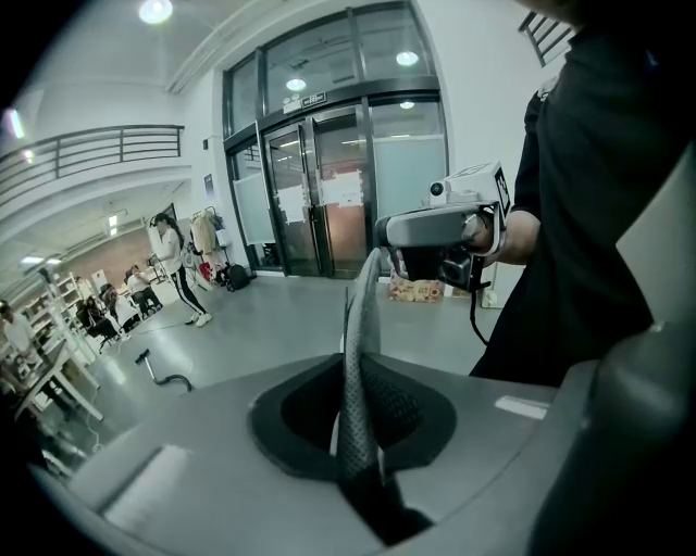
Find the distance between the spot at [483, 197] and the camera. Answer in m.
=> 0.140 m
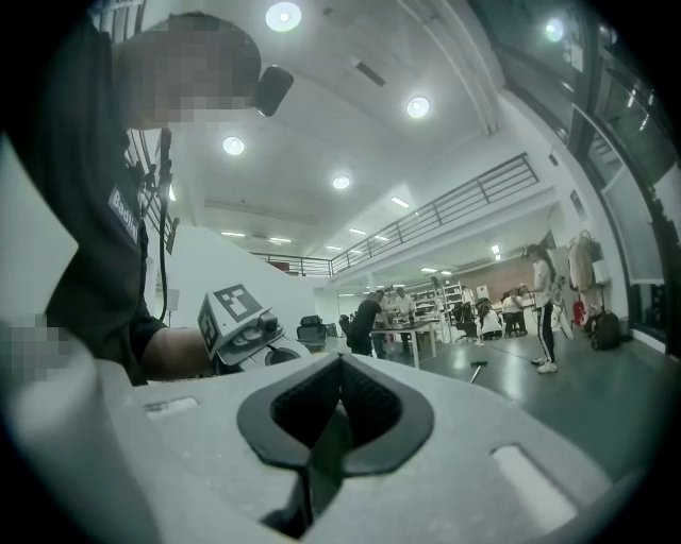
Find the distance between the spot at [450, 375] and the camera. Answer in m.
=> 1.723 m
